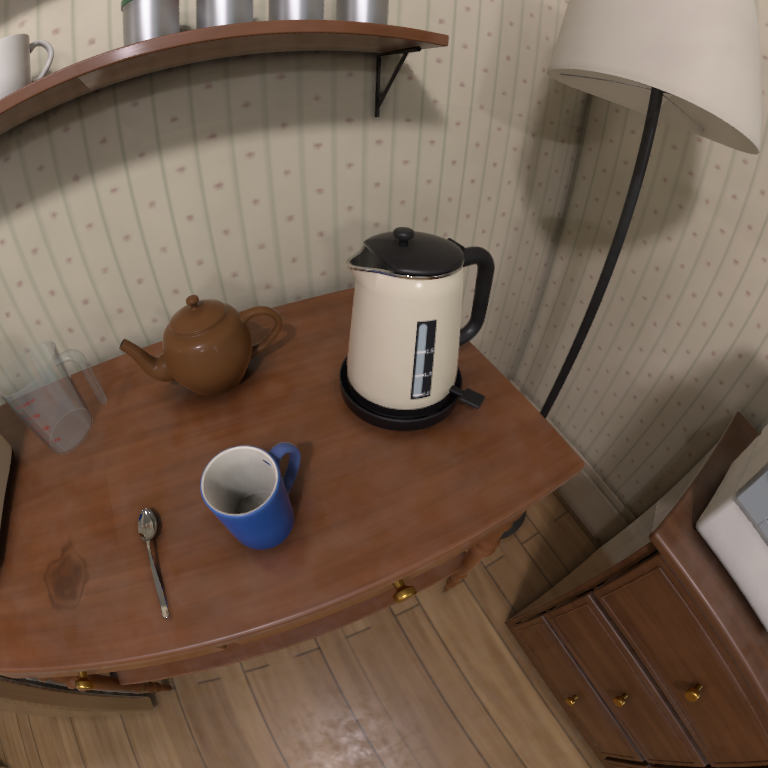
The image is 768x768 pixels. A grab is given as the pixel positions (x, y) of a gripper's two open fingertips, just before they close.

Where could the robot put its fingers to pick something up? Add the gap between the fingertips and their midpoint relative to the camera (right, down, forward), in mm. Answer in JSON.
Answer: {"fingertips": [[209, 515], [285, 473]], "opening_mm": 90, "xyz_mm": [-135, 110, 328]}

